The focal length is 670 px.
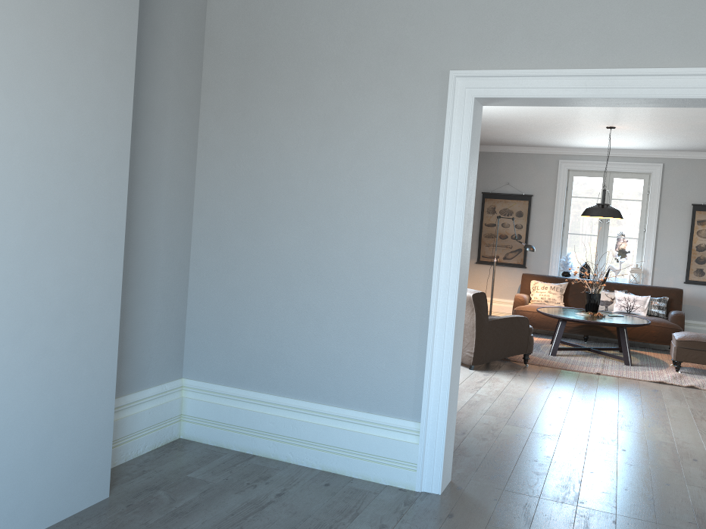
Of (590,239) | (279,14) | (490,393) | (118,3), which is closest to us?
(118,3)

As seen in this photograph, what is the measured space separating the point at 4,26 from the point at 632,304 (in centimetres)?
835

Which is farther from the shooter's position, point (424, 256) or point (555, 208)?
point (555, 208)

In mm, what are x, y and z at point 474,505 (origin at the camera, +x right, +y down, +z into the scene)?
(618, 1225, 3435)

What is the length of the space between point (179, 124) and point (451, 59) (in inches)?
62.3

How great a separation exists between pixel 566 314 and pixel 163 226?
5545mm

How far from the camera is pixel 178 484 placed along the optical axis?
3.41 meters

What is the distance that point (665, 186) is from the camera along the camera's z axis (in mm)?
9632

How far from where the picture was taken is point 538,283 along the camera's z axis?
379 inches

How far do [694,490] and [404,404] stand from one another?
1.79 metres

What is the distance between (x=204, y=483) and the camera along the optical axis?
11.3 feet

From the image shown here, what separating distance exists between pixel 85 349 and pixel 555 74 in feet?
8.28

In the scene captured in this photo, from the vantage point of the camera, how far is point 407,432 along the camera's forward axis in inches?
141

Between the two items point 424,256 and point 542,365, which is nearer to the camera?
point 424,256

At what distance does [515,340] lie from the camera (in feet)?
22.6

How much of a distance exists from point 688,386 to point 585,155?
171 inches

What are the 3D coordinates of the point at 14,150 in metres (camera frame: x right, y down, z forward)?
(-1.27, -0.43, 2.52)

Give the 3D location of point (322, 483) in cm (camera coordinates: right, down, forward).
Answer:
(-16, 116, 357)

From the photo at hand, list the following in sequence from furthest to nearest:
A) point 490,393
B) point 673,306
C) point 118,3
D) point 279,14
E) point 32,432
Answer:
1. point 673,306
2. point 490,393
3. point 279,14
4. point 118,3
5. point 32,432

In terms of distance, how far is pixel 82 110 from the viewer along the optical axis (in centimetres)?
281

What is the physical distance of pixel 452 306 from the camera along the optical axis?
348 centimetres

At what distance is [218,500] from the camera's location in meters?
3.26

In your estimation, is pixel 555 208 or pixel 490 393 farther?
pixel 555 208
